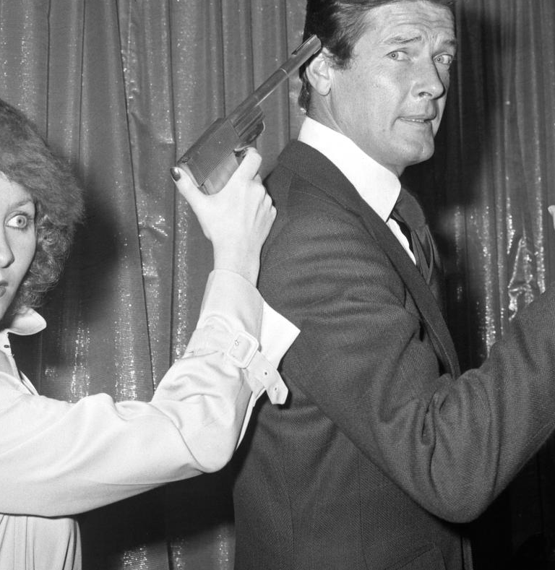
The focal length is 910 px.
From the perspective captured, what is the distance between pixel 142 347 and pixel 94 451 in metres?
0.97

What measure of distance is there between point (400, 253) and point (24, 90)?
3.01 ft

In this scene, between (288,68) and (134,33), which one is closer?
(288,68)

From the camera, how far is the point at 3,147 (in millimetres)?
961

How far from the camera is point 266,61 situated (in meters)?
2.08

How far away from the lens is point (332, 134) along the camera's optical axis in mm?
1223

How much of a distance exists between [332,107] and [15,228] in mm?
531

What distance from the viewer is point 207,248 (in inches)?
77.7

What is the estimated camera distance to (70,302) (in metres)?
1.77

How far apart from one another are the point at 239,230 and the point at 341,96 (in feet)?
1.26

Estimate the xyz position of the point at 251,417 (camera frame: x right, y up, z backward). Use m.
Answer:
(-0.03, -0.17, -1.14)

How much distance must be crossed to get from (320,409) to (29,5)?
1.08m

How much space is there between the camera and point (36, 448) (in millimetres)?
857

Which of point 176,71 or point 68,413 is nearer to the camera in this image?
point 68,413

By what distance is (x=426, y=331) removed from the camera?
113cm

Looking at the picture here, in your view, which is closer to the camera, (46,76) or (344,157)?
(344,157)

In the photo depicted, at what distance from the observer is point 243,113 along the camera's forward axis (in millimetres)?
1084

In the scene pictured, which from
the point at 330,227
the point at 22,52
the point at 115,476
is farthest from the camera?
the point at 22,52

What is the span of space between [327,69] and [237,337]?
0.54 metres

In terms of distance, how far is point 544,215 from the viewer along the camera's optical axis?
2.78 m

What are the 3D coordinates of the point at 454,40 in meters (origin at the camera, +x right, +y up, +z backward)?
(0.26, 0.36, -1.35)

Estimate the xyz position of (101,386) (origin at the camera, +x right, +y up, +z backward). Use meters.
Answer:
(-0.35, -0.20, -1.80)

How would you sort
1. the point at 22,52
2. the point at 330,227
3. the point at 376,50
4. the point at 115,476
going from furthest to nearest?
the point at 22,52
the point at 376,50
the point at 330,227
the point at 115,476
